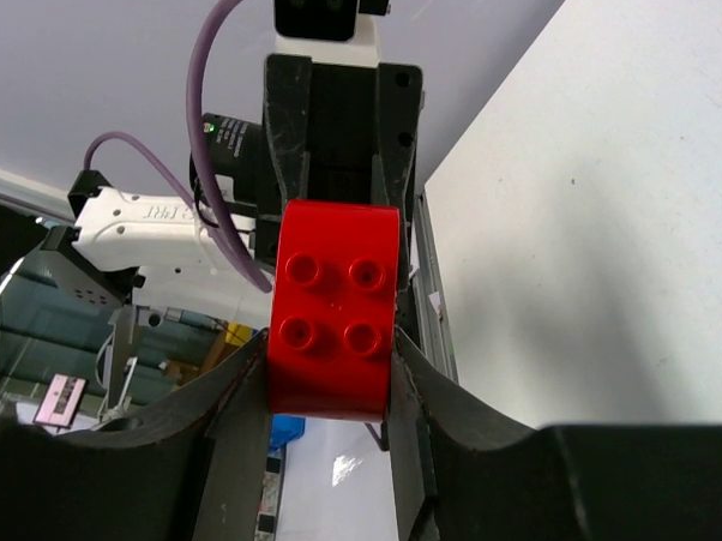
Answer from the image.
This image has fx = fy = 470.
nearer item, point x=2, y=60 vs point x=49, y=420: Point x=2, y=60.
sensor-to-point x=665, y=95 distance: 39.0 centimetres.
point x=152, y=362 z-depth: 387.3 centimetres.
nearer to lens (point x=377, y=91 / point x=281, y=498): Point x=377, y=91.
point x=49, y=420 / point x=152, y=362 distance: 105.9 centimetres.
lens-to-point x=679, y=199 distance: 34.5 centimetres.
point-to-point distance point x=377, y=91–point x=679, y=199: 25.7 centimetres.
